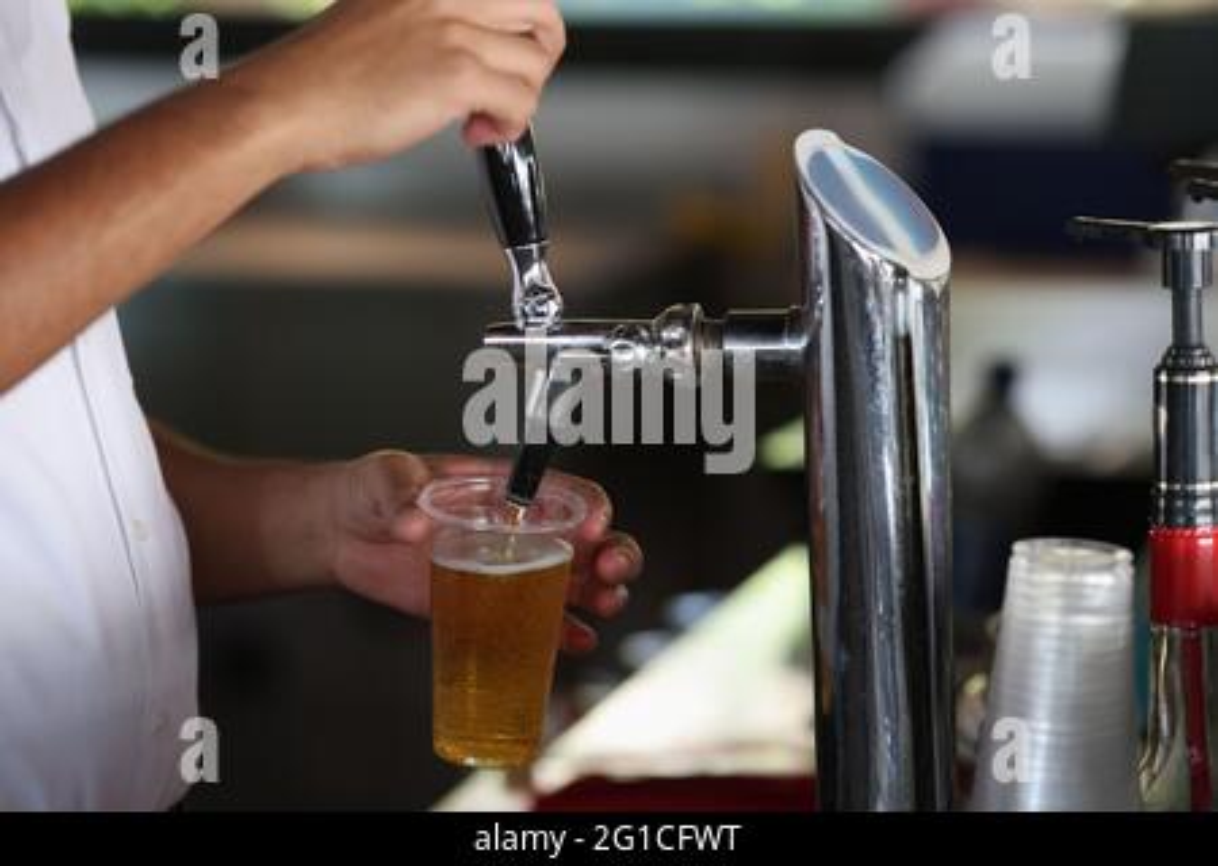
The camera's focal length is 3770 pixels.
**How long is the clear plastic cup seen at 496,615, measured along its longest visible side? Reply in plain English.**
Tip to tip, the clear plastic cup seen at 496,615 measures about 0.5 feet.

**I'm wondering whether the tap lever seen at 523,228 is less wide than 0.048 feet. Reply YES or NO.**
NO

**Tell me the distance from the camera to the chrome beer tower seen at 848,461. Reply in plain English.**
The range from the camera to the chrome beer tower seen at 848,461 is 6.4 feet.

